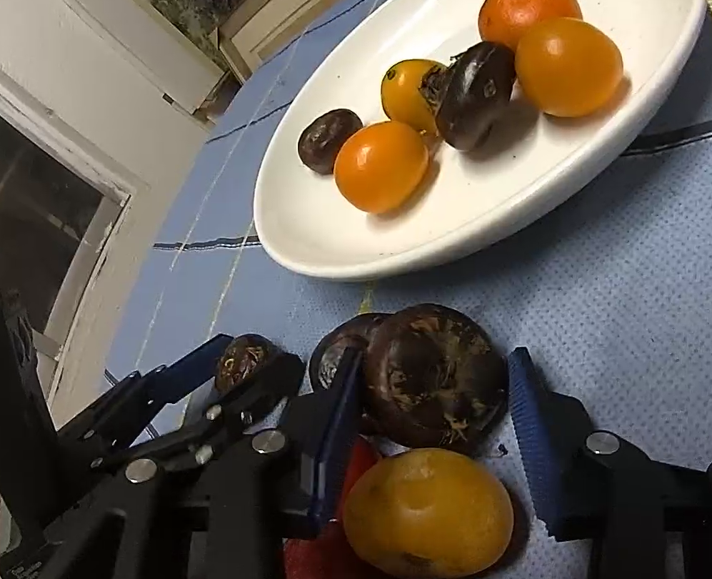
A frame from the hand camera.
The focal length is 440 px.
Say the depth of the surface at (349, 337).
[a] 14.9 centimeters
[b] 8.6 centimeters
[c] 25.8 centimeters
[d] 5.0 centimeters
a

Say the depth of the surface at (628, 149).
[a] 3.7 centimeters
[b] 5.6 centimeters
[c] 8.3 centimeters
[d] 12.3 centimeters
d

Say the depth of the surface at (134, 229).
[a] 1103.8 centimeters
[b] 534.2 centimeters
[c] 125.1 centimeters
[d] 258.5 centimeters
c

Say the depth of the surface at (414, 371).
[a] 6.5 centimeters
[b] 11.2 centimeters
b

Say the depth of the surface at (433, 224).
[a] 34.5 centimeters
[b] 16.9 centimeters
b

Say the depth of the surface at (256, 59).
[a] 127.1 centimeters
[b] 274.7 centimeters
a

